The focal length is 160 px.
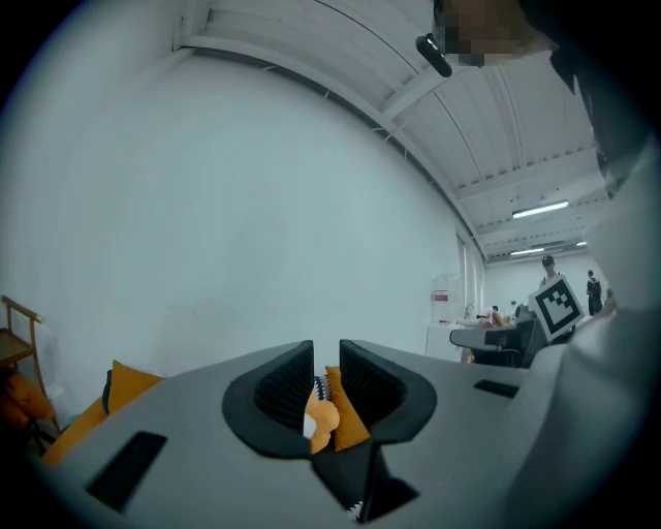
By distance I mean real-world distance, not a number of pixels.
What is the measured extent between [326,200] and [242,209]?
0.418 meters

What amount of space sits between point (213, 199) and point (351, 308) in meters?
0.781

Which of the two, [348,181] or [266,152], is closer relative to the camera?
[266,152]

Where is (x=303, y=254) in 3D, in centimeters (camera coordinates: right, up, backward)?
(-9.7, 5.0, -66.6)

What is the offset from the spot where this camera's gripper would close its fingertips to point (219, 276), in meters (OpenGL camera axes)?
(-0.380, 0.018, -0.374)

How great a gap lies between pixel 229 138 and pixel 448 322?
1.940 metres

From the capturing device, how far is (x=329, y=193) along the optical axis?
78.8 centimetres

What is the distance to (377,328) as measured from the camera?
33.31 inches

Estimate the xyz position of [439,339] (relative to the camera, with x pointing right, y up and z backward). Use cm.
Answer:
(97.0, -62.4, -107.3)

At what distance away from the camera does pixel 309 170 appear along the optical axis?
2.419 feet

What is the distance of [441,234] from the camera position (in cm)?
160.3

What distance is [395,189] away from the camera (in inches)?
45.18

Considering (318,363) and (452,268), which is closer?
(318,363)

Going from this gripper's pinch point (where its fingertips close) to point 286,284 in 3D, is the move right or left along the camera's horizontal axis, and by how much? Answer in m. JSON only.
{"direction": "left", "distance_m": 0.164}

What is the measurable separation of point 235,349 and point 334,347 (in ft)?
1.408

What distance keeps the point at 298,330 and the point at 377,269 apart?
56.8cm

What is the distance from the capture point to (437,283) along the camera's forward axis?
1.246 meters

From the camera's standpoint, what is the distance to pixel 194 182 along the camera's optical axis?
449mm

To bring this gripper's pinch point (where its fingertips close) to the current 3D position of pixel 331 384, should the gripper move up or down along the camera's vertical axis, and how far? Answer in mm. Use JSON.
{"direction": "down", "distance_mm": 443}

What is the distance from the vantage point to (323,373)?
2.099 ft

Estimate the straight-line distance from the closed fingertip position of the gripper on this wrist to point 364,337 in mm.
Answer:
781

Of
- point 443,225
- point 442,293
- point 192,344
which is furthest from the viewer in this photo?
point 443,225

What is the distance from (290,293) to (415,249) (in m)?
1.086

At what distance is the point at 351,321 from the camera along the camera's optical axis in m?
0.757

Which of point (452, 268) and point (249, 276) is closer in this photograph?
point (249, 276)

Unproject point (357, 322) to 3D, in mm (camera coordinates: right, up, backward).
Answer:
(170, -298, -776)

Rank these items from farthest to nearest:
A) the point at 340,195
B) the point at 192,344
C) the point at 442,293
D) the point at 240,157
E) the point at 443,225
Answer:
the point at 443,225 → the point at 442,293 → the point at 340,195 → the point at 240,157 → the point at 192,344
